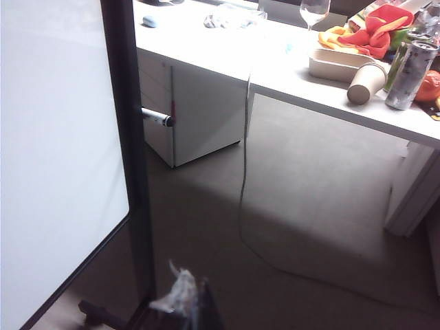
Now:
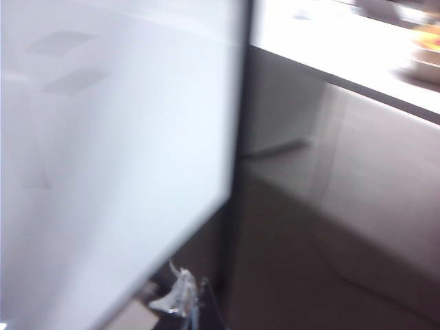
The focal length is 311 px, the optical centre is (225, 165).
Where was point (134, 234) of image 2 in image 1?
[4, 273]
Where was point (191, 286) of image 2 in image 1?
on the gripper
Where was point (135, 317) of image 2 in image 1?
out of view
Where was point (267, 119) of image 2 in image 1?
[193, 125]
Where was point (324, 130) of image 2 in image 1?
[252, 130]
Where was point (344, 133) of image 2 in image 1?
[271, 130]
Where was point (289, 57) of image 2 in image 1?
[193, 63]
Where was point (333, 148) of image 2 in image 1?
[262, 146]
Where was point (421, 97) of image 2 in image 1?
[316, 93]
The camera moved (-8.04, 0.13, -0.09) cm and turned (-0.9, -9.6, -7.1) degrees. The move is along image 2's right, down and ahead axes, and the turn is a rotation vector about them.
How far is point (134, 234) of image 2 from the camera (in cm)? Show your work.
In image 1: (4, 273)
Lens distortion: small
Without the rotation = (4, 273) rotated by (0.9, 9.6, 7.1) degrees = (66, 235)
Shift in x = 66 - 134 = -68 px
Pixels from centre = 66 - 225 = -159 px
Depth = (focal length * move right - pixels from centre * move ahead) / shift = (311 * (-8.04) - (-159) * (-0.09)) / (-68) = (-2500.44 - 14.31) / (-68) = -2514.75 / (-68) = 37.0 cm
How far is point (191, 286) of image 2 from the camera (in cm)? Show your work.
In image 1: it moves with the camera, so can't triangulate
Depth by eye ≈ 9.0 cm
